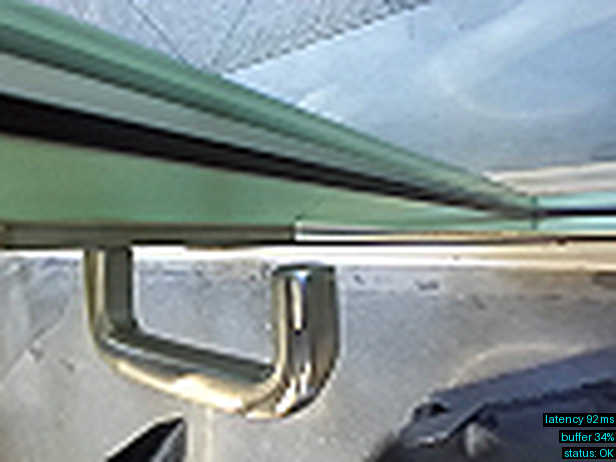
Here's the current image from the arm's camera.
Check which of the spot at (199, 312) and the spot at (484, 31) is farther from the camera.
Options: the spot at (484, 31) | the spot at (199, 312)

the spot at (199, 312)

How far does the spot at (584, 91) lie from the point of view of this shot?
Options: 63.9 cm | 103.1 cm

103.1 cm

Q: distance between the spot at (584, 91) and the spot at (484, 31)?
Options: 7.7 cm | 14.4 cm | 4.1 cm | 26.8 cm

26.8 cm

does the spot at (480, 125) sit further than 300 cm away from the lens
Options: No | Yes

No

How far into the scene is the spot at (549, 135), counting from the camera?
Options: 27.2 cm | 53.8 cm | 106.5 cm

106.5 cm

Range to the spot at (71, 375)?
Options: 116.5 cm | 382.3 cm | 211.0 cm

211.0 cm

